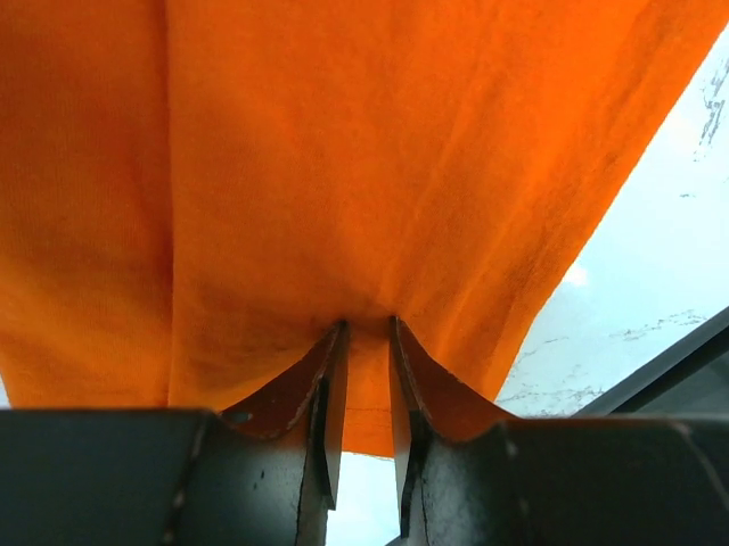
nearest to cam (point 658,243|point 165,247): point 165,247
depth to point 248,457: 4.1 cm
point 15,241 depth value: 10.7 cm
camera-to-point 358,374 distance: 16.0 cm
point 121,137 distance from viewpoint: 10.0 cm
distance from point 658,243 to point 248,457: 16.5 cm
